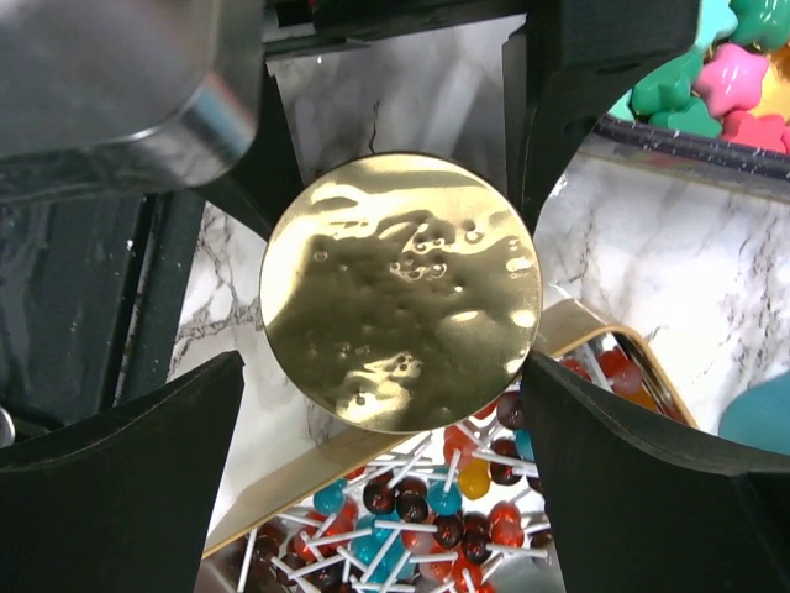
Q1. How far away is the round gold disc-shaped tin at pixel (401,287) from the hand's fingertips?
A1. 2.7 cm

